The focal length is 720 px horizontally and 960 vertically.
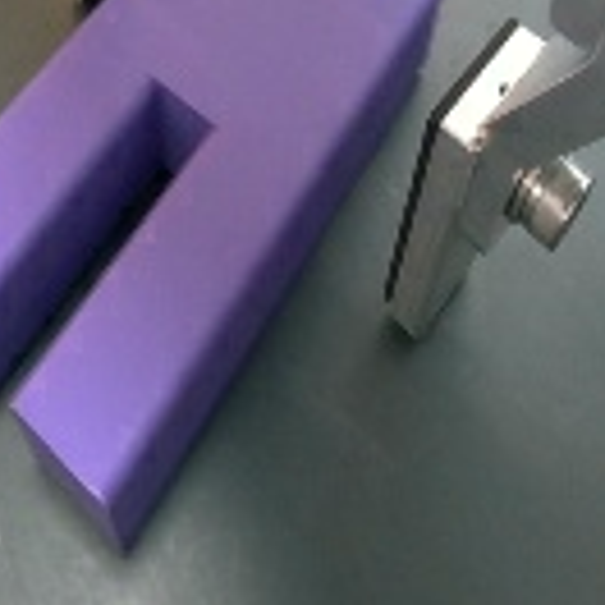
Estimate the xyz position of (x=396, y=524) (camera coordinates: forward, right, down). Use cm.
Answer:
(12.2, 1.5, 2.7)

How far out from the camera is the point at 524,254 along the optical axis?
14.3cm

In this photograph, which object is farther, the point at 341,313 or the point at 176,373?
the point at 341,313

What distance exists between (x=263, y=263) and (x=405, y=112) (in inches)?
2.12

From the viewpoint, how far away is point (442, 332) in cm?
13.6

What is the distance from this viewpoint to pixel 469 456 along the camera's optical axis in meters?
0.127

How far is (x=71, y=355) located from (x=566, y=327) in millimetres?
89

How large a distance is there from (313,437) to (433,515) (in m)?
0.022

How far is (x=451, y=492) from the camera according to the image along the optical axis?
125mm

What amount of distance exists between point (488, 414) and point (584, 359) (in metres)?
0.020

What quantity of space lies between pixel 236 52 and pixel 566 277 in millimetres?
70

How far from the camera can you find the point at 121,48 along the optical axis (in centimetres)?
13.0

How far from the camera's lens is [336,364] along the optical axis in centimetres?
13.2

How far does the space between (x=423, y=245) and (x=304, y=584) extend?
1.82 inches

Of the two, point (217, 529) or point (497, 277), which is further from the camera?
point (497, 277)

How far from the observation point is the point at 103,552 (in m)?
0.116

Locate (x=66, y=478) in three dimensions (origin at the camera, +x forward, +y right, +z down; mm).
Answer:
(109, -37, 21)

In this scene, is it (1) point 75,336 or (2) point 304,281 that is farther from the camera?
(2) point 304,281

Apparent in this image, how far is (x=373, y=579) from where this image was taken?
118 millimetres

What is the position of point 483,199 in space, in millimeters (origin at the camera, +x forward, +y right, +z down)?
(114, 28, -12)

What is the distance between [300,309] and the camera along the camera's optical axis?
13.5cm
